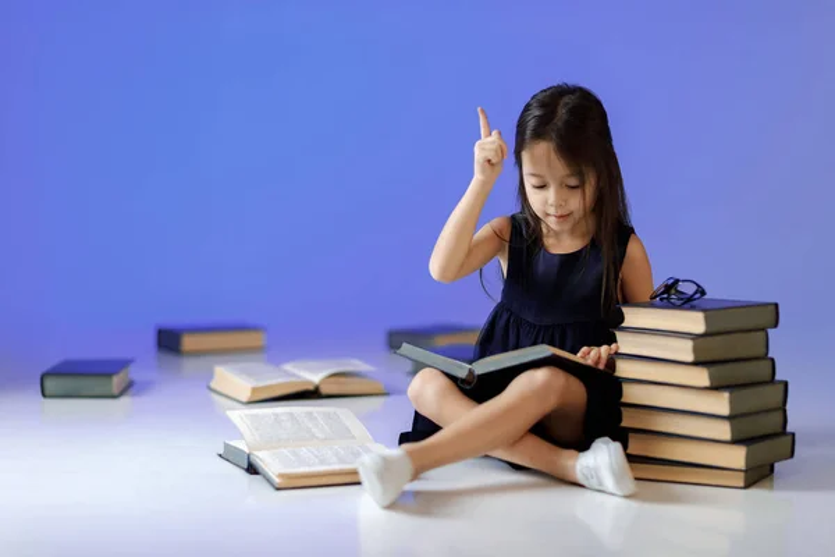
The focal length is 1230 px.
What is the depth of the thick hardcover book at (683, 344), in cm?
261.1
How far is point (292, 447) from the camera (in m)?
2.77
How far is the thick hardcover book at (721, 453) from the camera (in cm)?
261.4
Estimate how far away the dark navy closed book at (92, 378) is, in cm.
378.7
